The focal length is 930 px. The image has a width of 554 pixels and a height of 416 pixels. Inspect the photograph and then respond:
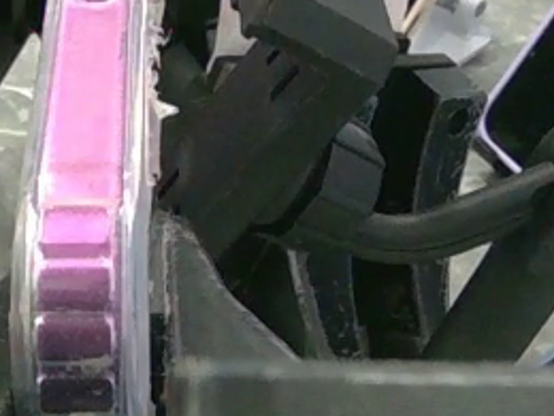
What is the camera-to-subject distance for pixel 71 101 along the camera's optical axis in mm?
86

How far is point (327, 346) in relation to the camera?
22.2cm

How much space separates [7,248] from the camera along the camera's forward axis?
1.136ft

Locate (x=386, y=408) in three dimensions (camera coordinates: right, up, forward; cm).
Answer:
(0.4, -0.7, 3.5)

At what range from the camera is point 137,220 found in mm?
80

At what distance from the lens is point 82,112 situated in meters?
0.09

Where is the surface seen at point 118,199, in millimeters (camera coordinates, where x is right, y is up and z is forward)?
(-14, 1, 78)

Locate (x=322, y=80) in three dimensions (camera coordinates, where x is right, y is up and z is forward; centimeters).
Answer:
(0.7, 2.1, 15.0)

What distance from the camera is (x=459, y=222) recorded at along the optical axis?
0.19 meters

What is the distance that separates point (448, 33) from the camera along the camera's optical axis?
18.56 inches

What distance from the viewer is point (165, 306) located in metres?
0.10

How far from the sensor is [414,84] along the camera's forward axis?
0.23 meters
